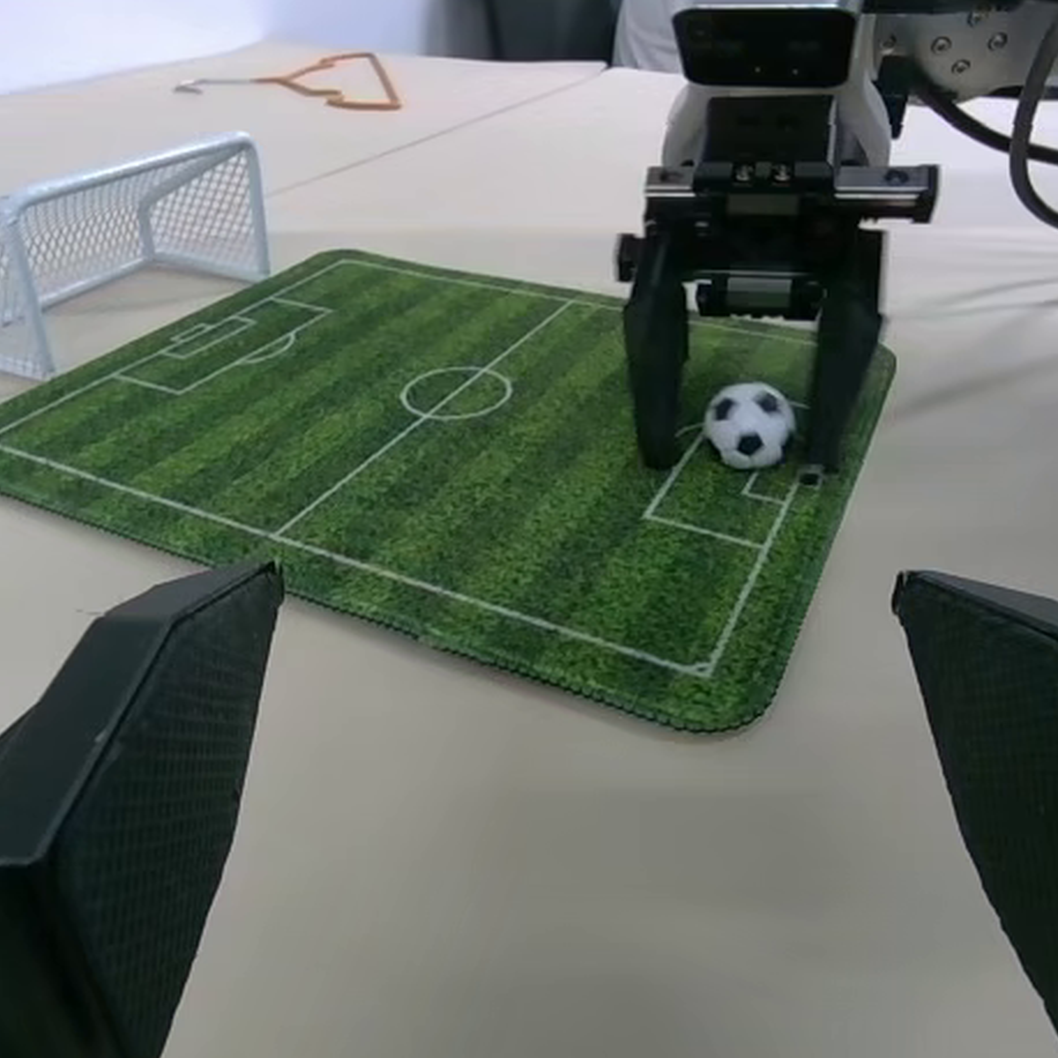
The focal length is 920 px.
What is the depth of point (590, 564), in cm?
20.3
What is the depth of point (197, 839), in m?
0.076
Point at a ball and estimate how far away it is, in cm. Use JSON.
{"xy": [749, 416], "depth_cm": 23.4}
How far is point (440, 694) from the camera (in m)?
0.174
